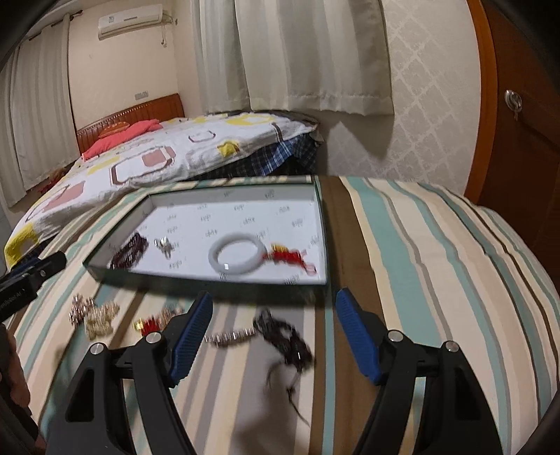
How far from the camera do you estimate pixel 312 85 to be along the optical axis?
0.751 m

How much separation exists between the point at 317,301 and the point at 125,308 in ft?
0.727

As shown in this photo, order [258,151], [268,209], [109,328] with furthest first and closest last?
1. [258,151]
2. [268,209]
3. [109,328]

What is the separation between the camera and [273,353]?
6.47 inches

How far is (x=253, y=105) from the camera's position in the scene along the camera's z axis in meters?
1.084

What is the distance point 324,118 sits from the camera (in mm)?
872

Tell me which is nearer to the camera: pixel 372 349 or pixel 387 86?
pixel 372 349

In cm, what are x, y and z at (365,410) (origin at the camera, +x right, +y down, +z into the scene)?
(7.0, 12.9, 11.3)

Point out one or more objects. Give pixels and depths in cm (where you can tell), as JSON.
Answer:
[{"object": "shallow white-lined box", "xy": [206, 279], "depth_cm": 18.9}, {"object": "red charm", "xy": [150, 323], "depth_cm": 18.0}, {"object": "white bangle", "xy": [238, 256]}, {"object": "silver chain", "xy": [230, 336]}, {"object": "silver brooch", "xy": [165, 245], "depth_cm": 28.3}, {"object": "dark red bead bracelet", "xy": [128, 251]}]

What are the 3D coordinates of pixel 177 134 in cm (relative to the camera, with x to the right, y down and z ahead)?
(-49.0, -53.8, 92.2)

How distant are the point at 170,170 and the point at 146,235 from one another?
1.405 feet

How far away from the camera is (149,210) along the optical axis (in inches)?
15.21

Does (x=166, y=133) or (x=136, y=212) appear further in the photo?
(x=166, y=133)

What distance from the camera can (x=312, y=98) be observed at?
0.789 m

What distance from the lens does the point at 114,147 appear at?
143.8cm

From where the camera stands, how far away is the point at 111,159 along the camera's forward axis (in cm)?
77.5

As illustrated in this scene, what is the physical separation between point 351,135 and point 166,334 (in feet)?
3.198

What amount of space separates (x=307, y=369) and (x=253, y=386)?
0.045 metres
